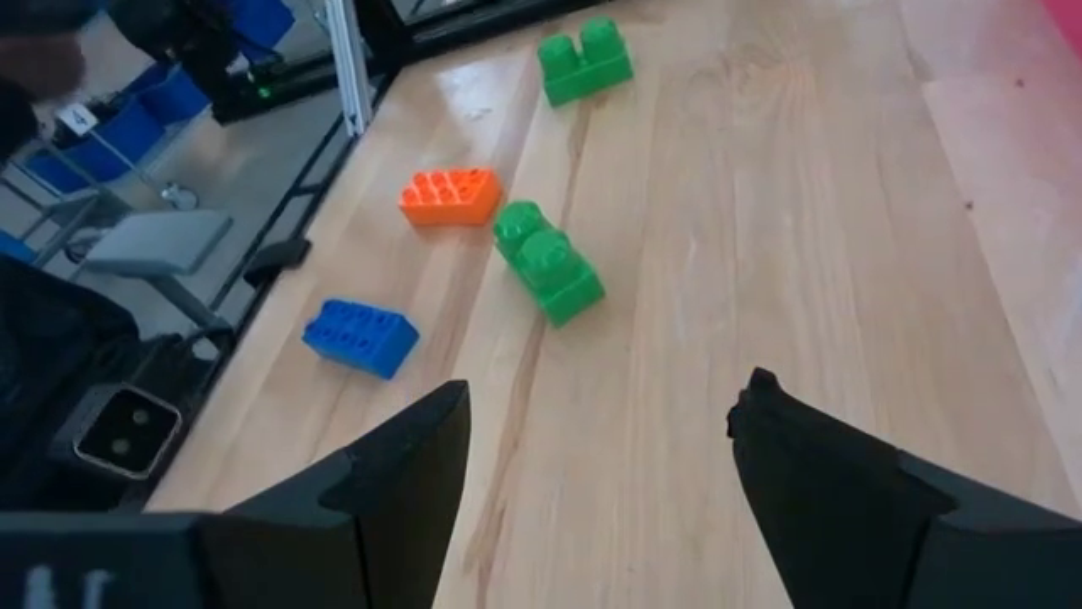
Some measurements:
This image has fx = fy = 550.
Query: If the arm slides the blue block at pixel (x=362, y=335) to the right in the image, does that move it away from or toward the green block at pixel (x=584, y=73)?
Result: toward
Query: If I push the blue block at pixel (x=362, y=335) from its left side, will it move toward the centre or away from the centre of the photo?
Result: toward the centre
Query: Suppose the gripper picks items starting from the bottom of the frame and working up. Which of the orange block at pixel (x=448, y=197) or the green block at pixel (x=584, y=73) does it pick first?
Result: the orange block
